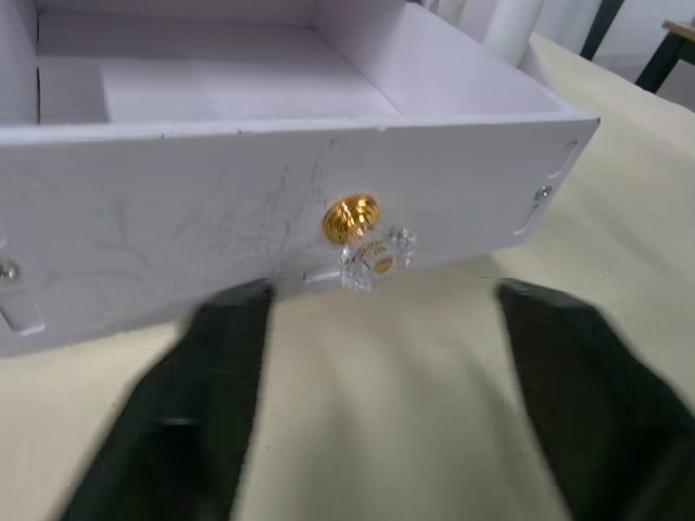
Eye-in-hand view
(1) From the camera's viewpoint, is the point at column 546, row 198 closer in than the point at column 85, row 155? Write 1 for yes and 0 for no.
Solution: 0
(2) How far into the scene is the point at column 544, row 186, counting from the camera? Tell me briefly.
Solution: It's about 12.0 centimeters away.
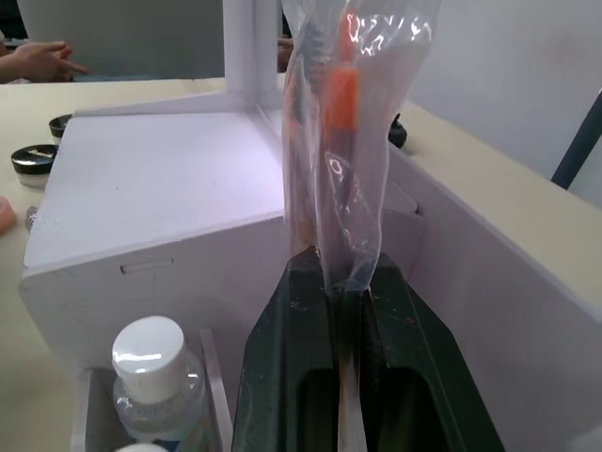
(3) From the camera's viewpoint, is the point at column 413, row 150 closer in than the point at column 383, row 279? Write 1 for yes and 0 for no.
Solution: 0
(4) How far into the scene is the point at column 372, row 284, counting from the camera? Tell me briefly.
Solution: It's about 6.9 centimeters away.
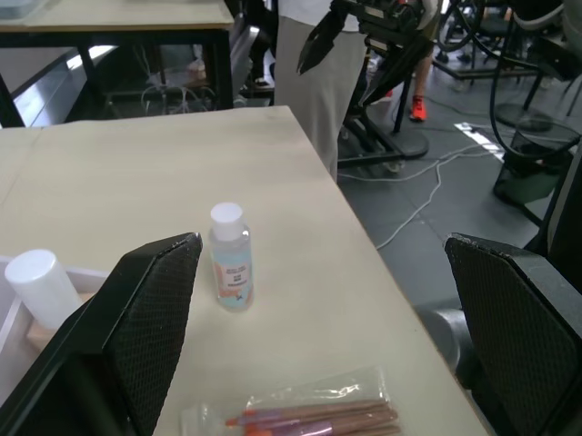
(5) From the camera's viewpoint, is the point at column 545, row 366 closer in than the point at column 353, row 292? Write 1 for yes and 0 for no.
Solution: 1
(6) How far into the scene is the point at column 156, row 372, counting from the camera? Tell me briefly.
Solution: It's about 7.1 centimeters away.
